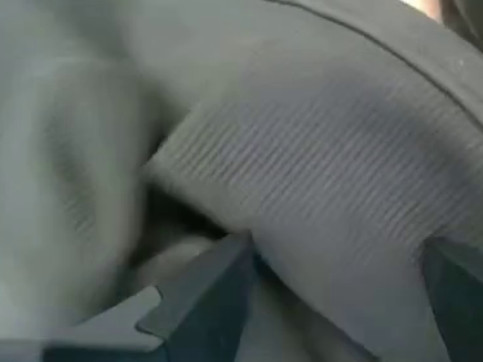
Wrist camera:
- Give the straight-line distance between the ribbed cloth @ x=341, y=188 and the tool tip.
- Approximately 21 mm.
